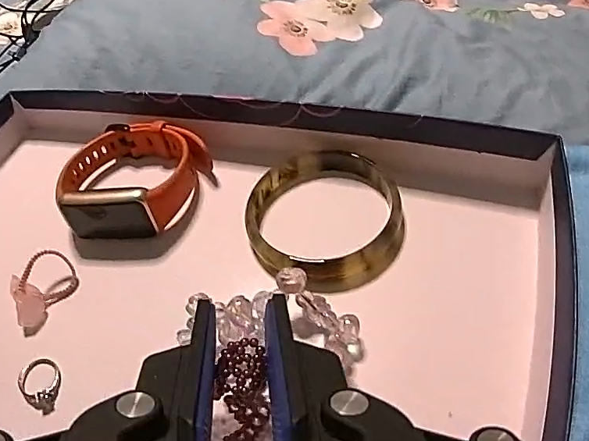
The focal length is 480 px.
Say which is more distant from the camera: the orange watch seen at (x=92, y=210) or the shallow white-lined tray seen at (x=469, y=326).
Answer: the orange watch
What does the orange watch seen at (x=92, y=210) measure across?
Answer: 6.9 cm
